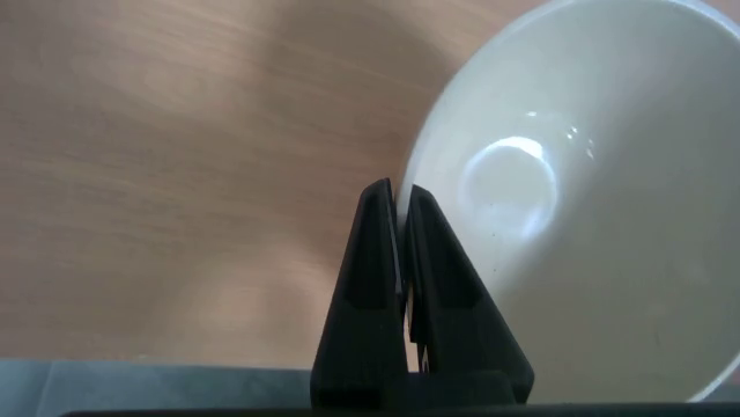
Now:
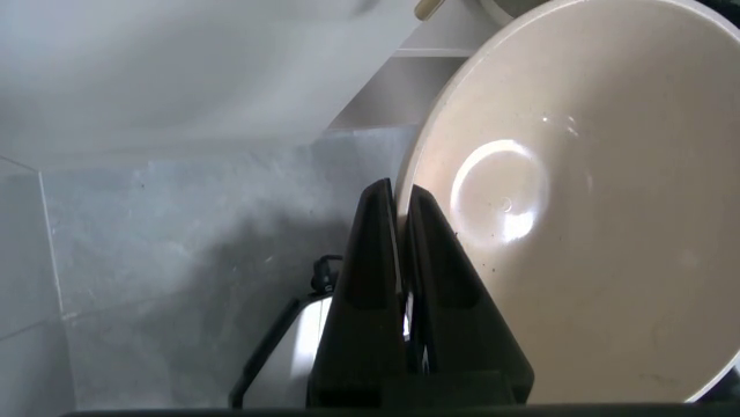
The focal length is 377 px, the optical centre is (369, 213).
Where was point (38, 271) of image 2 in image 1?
[31, 367]
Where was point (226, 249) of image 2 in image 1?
[191, 378]
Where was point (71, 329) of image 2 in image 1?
out of view
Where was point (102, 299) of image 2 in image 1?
[70, 400]
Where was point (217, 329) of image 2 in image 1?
out of view
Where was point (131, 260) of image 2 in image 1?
[109, 369]
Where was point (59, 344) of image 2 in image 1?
out of view
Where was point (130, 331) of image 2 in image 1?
out of view
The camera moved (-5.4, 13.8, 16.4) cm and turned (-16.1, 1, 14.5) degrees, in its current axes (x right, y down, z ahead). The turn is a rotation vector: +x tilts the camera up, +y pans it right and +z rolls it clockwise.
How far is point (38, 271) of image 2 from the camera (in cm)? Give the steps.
In image 1: (31, 367)
Lens distortion: too large to triangulate
Depth by eye ≈ 55.0 cm
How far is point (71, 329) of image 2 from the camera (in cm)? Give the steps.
In image 1: out of view, so can't triangulate
Depth by eye ≈ 60.5 cm
